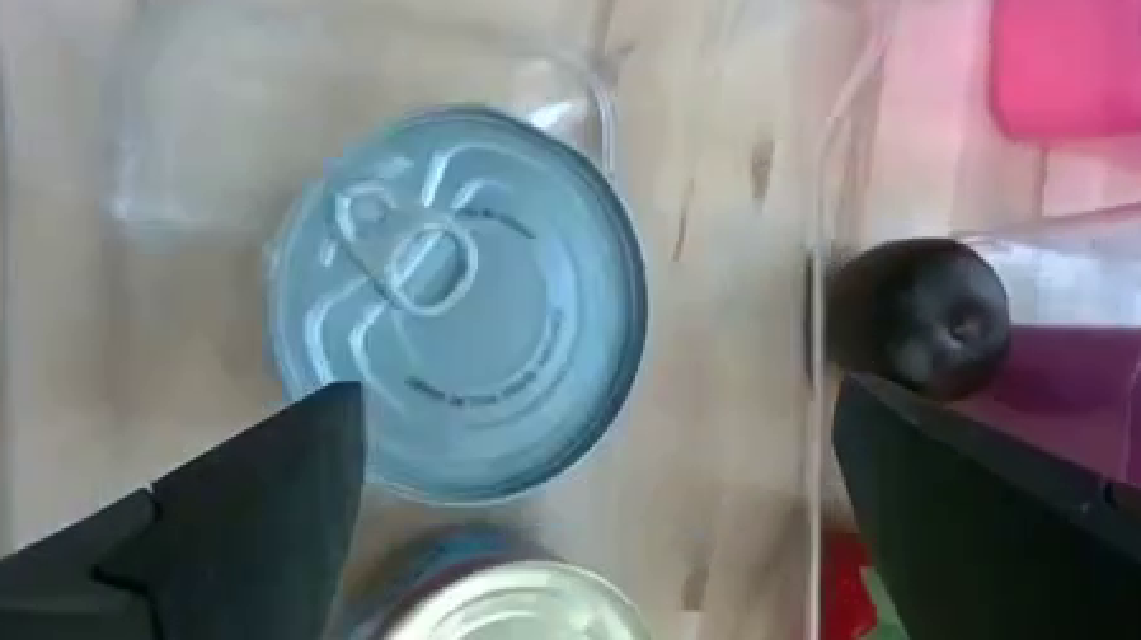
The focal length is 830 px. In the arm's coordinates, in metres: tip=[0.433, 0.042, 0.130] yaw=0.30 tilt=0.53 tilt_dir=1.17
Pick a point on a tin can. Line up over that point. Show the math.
Tin can: pixel (458, 280)
Spot straight below the gripper: (473, 383)
Error right in the picture ≈ -0.004 m
Error up in the picture ≈ 0.022 m
Picture right, in the arm's axes = (cos(yaw), sin(yaw)) = (cos(0.30), sin(0.30)) = (0.955, 0.296)
Picture up, in the arm's axes = (-sin(yaw), cos(yaw)) = (-0.296, 0.955)
Move = error right × picture right + error up × picture up = -0.004 × (0.955, 0.296) + 0.022 × (-0.296, 0.955) = (-0.010, 0.020) m
Goal = tip + move = (0.433, 0.042) + (-0.010, 0.020) = (0.423, 0.062) m
Length of the move = √((-0.010)² + 0.020²) = 0.022 m
Lined up before the move (within 0.02 m)? 0.022 ≥ 0.02, so no
